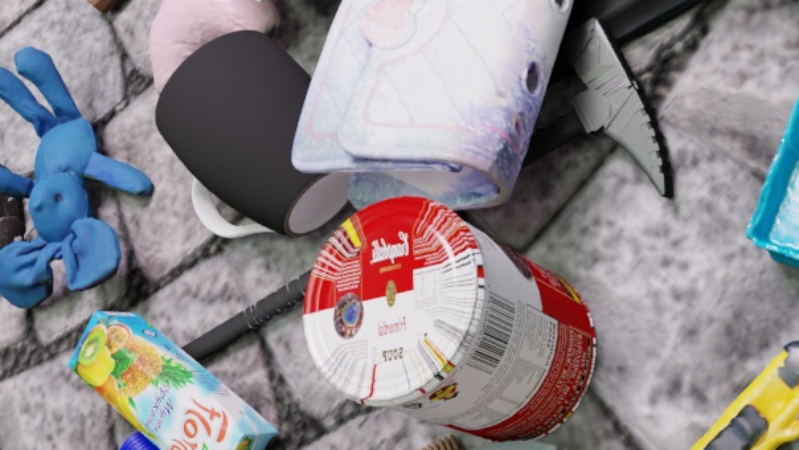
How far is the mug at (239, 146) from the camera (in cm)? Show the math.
Opposite edges: (192, 53), (329, 220)
Physical size ≈ 12.1 cm
Size in the image = √((329 - 192)² + (220 - 53)²) = 216 px
Focal length ≈ 1210 px
Distance from the camera = focal length · physical size / size in the image = 1210 · 12.1 / 216 = 67.8 cm
